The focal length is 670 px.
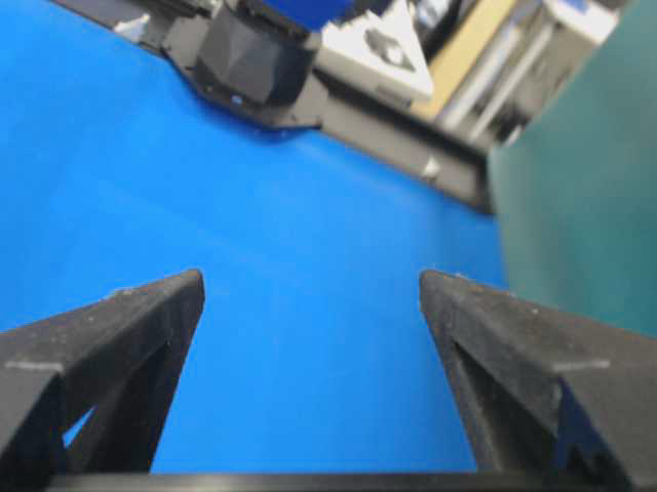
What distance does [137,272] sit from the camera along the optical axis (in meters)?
0.513

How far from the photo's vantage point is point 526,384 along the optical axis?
10.1cm

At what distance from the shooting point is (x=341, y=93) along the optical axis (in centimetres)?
91.0

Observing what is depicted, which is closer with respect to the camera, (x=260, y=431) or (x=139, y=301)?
(x=139, y=301)

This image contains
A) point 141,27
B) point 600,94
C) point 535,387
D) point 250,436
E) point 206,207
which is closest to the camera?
point 535,387

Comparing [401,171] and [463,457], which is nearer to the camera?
[463,457]

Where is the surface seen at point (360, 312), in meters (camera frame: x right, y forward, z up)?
(0.034, 0.612, -0.053)

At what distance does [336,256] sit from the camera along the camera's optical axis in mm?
650

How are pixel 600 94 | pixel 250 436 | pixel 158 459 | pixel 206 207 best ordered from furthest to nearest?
pixel 600 94, pixel 206 207, pixel 250 436, pixel 158 459

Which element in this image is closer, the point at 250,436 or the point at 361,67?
the point at 250,436

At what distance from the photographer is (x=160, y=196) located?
58.7 centimetres

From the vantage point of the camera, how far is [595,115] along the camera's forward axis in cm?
79.1

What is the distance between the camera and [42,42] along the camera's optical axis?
0.658m

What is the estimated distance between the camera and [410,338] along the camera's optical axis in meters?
0.621

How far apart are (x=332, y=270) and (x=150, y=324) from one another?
1.685 feet

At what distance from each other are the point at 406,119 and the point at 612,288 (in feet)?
1.350

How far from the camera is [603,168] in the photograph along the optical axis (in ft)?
2.381

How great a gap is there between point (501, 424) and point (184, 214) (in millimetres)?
490

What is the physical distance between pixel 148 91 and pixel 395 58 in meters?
0.643

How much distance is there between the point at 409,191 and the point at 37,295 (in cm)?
47.1

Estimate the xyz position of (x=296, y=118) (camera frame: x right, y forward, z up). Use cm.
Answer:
(-3.1, 76.2, 15.6)

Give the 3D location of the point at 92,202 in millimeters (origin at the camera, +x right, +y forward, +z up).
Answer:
(-187, 541, 43)

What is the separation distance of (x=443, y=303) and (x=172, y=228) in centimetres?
45.3
